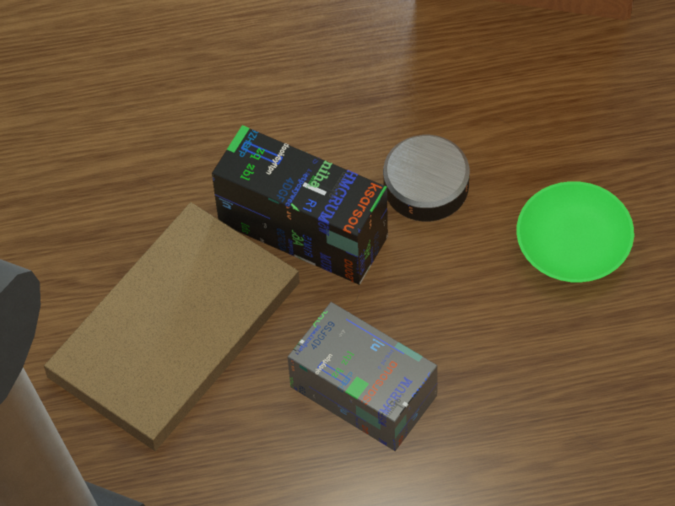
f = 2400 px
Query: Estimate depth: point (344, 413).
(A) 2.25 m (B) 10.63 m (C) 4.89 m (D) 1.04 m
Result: A
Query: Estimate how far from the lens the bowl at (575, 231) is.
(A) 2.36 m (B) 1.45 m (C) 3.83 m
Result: A
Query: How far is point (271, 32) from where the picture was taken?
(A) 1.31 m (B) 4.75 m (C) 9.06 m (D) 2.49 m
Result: D
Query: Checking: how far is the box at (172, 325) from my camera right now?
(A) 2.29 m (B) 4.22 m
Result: A
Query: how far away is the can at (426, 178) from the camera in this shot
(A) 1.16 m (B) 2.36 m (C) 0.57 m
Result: B
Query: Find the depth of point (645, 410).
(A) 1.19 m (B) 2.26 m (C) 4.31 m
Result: B
